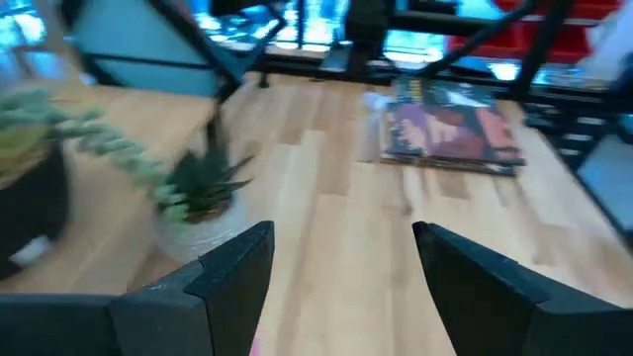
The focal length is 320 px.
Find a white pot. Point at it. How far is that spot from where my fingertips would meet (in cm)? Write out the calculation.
Where the fingertips would meet: pixel (349, 237), depth: about 11.0 cm
White pot: pixel (205, 235), depth: about 32.2 cm
Forward = object depth - fingertip depth = 32.2 - 11.0 = 21.2 cm
Right of the fingertips: about -12.5 cm
Down from the fingertips: about 3.6 cm
Distance = sqrt(forward^2 + right^2 + down^2) = sqrt(21.2^2 + (-12.5)^2 + 3.6^2) = 24.9 cm
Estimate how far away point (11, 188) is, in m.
0.136
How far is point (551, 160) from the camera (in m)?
0.555
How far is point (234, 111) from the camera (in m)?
0.621
